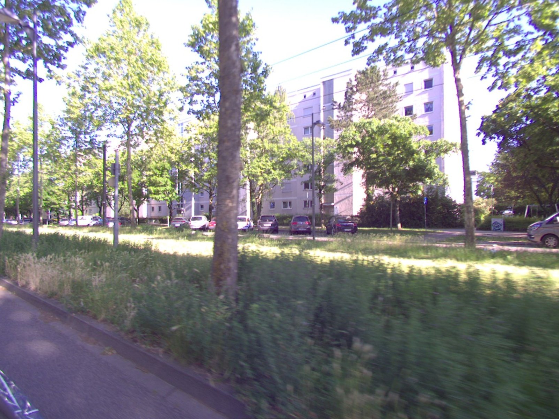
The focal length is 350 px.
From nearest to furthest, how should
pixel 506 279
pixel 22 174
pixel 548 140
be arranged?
pixel 506 279
pixel 548 140
pixel 22 174

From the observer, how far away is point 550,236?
1659cm

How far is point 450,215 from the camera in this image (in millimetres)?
33470

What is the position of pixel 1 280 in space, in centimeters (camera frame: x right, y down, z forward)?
(-598, 149, 751)

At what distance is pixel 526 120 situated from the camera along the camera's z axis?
20.6m

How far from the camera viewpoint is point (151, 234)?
2539 centimetres

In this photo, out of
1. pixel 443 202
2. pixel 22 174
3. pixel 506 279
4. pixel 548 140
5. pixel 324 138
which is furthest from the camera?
pixel 22 174

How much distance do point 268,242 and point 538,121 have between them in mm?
15235

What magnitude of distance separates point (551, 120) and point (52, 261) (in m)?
21.9

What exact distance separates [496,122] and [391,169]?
21.0 ft

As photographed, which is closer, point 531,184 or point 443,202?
point 531,184

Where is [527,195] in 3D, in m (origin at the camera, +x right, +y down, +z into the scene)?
(20.64, -1.11, 28.98)

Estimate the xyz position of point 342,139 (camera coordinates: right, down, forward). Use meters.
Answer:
(8.48, -9.23, 47.17)

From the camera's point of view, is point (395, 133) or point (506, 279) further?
point (395, 133)

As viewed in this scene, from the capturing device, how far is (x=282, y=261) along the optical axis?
32.1 ft

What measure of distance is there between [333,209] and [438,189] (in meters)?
16.6

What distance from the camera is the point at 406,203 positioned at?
33592mm

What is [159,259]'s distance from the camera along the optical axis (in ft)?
27.6

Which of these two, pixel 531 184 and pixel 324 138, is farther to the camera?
pixel 324 138

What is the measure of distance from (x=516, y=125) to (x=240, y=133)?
2062 centimetres

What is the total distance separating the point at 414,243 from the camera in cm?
1328

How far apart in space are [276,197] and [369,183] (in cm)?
3198

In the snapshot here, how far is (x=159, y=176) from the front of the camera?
44133 millimetres
